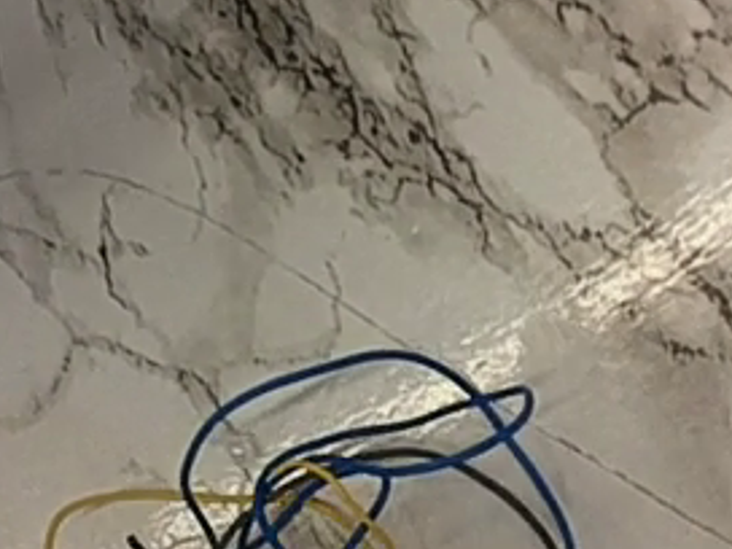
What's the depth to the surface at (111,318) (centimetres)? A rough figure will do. That's 22 cm.
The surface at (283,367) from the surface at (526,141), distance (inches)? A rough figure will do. About 3 in, straight-line.
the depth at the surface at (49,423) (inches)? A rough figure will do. Looks like 9 in.
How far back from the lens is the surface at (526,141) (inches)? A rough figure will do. 8 in.
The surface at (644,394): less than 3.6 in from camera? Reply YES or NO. NO
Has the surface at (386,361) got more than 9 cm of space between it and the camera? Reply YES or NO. YES
